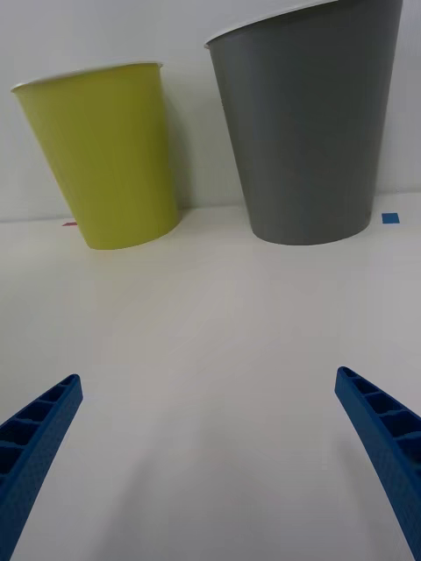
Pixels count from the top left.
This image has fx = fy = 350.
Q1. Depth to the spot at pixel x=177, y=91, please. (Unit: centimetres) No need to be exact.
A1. 54

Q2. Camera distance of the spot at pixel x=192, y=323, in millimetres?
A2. 312

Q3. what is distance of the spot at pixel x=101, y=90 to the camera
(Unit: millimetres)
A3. 408

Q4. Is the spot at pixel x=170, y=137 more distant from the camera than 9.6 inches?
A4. Yes

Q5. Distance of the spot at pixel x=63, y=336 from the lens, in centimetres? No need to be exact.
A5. 33

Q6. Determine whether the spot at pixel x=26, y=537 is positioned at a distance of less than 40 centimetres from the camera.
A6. Yes

